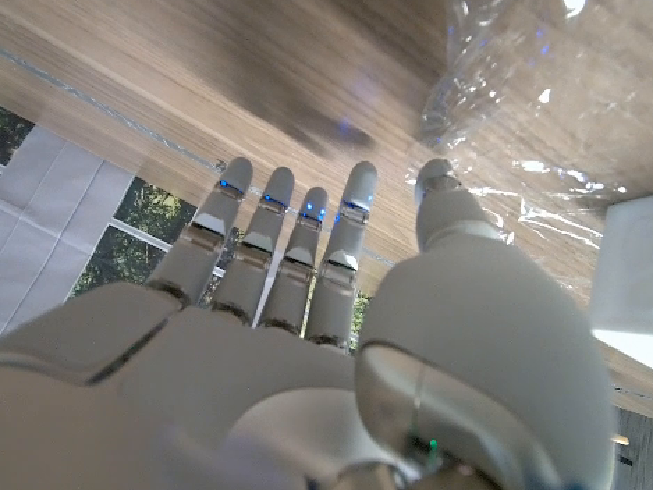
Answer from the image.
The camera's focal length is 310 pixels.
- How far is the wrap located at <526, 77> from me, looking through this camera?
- Approximately 10.2 cm
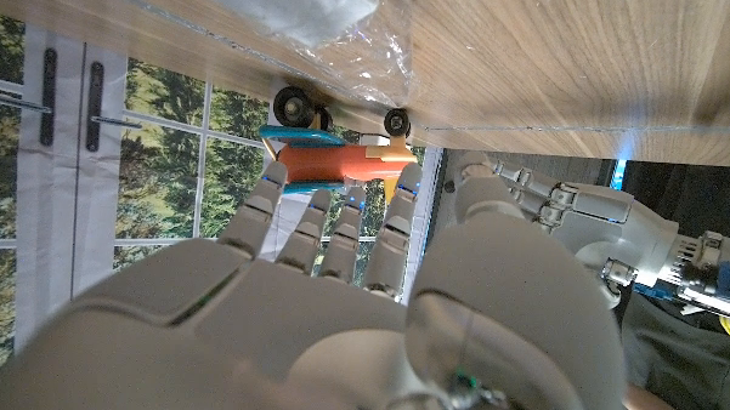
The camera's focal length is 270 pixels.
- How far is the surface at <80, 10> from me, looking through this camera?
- Approximately 30.2 cm
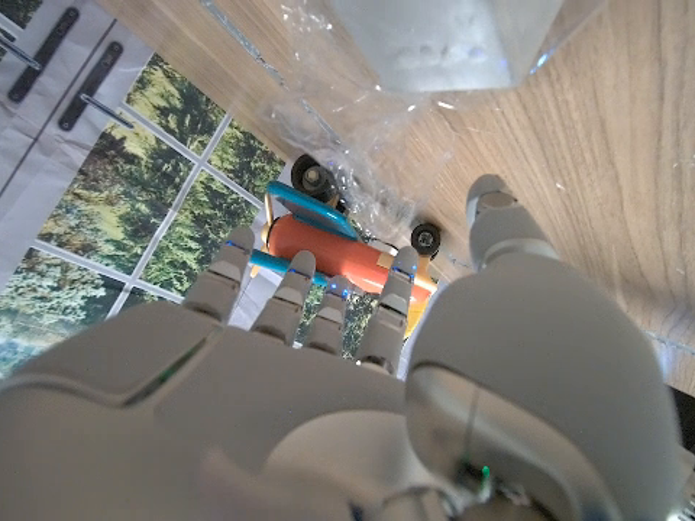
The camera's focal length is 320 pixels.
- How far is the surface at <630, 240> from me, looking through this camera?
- Approximately 20.7 cm
